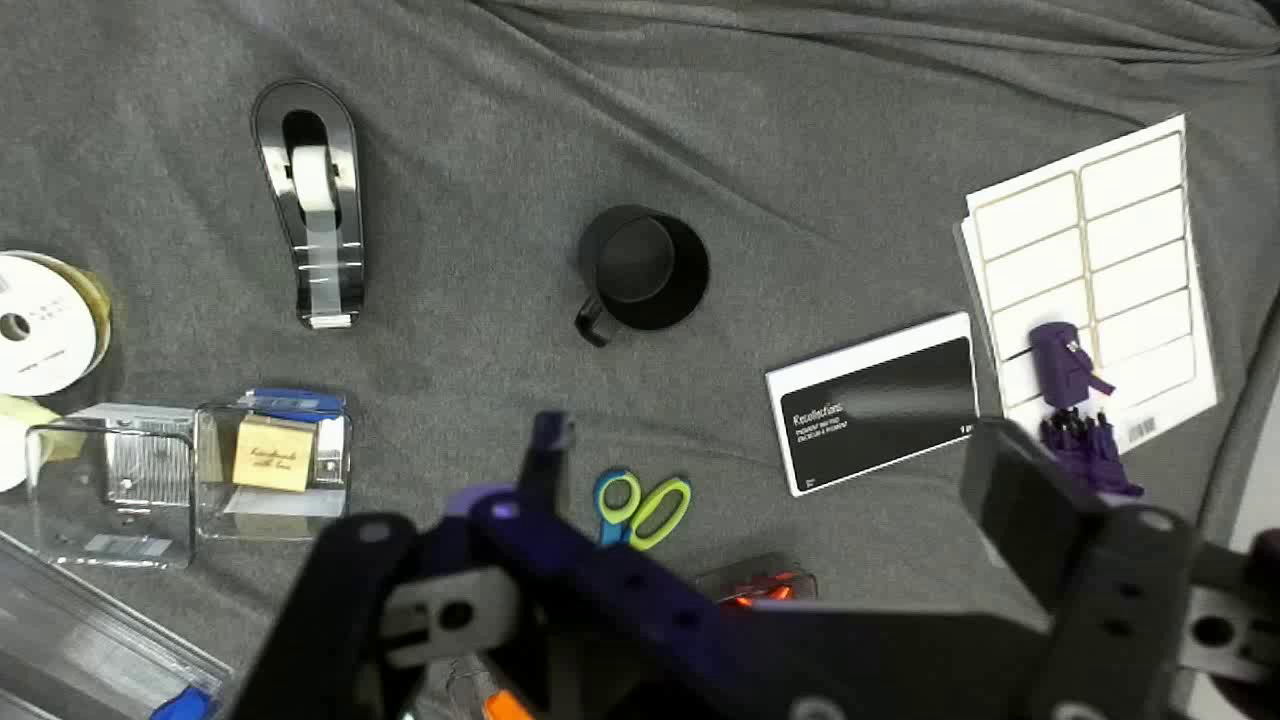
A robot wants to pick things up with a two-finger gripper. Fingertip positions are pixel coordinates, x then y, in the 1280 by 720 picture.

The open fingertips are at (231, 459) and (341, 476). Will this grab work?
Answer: Yes

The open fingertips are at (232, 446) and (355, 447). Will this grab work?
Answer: Yes

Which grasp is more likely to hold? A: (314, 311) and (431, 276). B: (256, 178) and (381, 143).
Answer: B

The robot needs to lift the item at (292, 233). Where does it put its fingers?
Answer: [[268, 209], [381, 203]]

